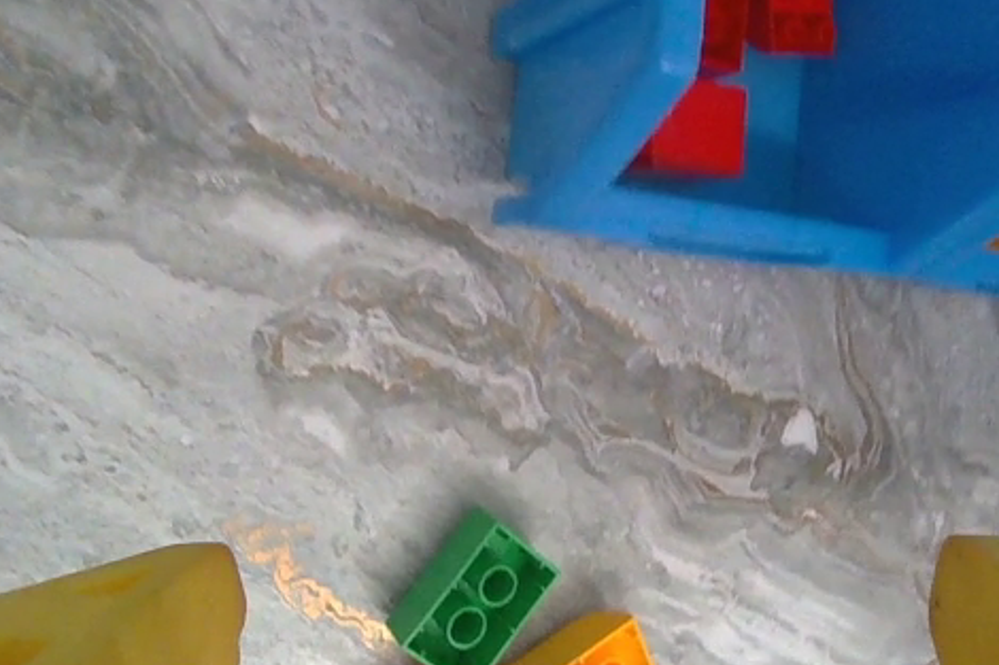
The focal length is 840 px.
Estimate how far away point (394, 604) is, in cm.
27.7
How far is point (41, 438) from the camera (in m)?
0.229
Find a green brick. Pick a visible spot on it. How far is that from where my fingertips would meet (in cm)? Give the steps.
Where the fingertips would meet: pixel (583, 586), depth ≈ 9.3 cm
Green brick: pixel (483, 585), depth ≈ 27.7 cm
Ahead = object depth - fingertip depth = 27.7 - 9.3 = 18.4 cm
Right of the fingertips ≈ -3.1 cm
Down from the fingertips ≈ 6.9 cm
Distance = √(ahead² + right² + down²) = √(18.4² + (-3.1)² + 6.9²) = 19.9 cm
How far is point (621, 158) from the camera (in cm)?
21.3
